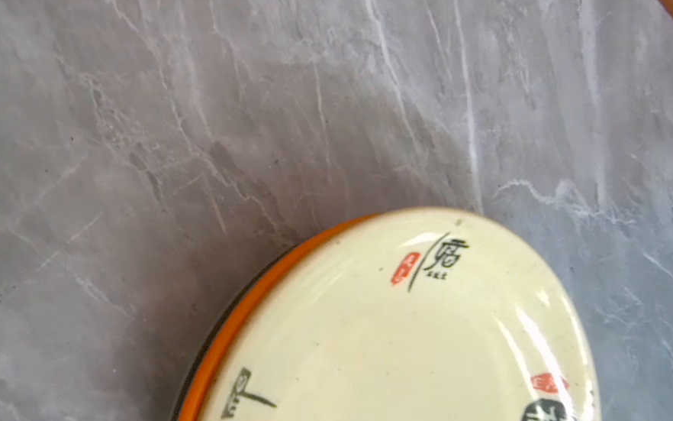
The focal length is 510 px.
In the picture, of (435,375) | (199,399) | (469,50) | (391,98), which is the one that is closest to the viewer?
(199,399)

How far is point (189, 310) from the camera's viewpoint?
15.3 cm

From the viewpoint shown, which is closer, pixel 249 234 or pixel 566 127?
pixel 249 234

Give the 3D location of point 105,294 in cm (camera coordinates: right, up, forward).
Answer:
(-6.7, -2.2, 13.7)

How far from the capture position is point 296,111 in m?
0.181

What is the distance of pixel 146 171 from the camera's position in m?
0.148

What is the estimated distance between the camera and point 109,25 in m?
0.144

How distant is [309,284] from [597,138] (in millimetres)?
183

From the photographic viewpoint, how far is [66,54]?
5.34 inches

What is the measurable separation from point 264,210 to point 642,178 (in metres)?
0.194

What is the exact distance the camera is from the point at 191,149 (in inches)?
6.19

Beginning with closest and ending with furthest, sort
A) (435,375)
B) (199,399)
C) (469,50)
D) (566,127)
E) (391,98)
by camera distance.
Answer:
1. (199,399)
2. (435,375)
3. (391,98)
4. (469,50)
5. (566,127)

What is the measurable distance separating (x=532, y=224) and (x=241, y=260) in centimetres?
13.3

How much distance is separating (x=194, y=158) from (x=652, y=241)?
226 mm

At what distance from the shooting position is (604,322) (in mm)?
270

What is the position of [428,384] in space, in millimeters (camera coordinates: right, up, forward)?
(28, -53, 179)

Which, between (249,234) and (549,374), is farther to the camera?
(549,374)

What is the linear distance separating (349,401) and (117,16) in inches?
5.07

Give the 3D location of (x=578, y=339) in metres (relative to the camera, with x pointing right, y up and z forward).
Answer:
(0.074, -0.041, 0.197)

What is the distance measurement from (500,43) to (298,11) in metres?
0.092

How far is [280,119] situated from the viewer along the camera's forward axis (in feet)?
0.581

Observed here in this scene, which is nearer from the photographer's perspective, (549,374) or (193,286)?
(193,286)

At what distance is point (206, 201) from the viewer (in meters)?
0.159
